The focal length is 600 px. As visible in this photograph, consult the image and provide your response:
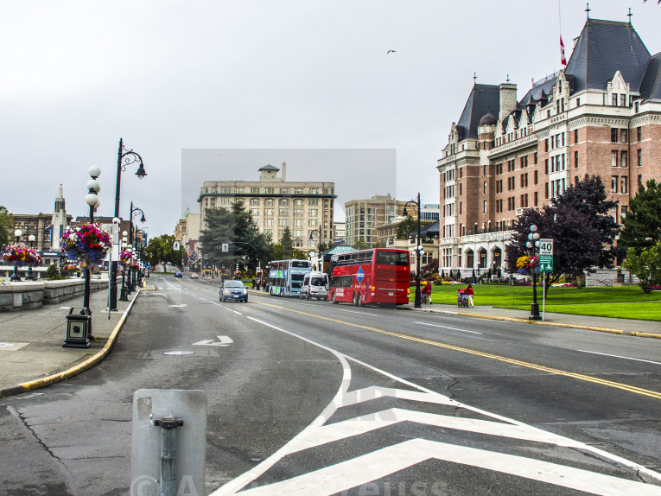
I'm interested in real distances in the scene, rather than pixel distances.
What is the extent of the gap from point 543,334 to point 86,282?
50.2ft

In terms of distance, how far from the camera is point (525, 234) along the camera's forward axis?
5379cm

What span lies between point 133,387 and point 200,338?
8.46 m

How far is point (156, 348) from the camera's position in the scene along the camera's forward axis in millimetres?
15407

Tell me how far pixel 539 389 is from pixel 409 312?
26.0 metres

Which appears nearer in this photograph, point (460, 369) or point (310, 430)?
point (310, 430)

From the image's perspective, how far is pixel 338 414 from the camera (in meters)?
7.98

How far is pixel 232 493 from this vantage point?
4.88 metres

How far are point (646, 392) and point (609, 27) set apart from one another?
80.2 m

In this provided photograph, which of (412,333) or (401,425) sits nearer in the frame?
(401,425)

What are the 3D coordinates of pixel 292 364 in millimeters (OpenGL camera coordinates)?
(-824, -2483, -12835)

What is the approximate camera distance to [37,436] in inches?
257

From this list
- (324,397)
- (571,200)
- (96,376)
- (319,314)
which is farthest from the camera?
(571,200)

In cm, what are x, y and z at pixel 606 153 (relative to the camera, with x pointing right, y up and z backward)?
(3220, 1107, -7261)

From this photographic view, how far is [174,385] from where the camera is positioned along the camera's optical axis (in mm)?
9991

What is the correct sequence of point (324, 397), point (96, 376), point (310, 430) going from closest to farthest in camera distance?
1. point (310, 430)
2. point (324, 397)
3. point (96, 376)

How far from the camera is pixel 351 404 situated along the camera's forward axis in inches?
340

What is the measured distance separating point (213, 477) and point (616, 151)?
7750cm

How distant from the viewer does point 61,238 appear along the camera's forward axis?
18.0m

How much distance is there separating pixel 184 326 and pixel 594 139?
63674 millimetres

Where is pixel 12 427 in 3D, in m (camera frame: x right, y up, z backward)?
(-3.76, -2.12, -6.89)

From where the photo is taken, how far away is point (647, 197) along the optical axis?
59103 millimetres

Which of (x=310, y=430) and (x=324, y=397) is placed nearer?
(x=310, y=430)
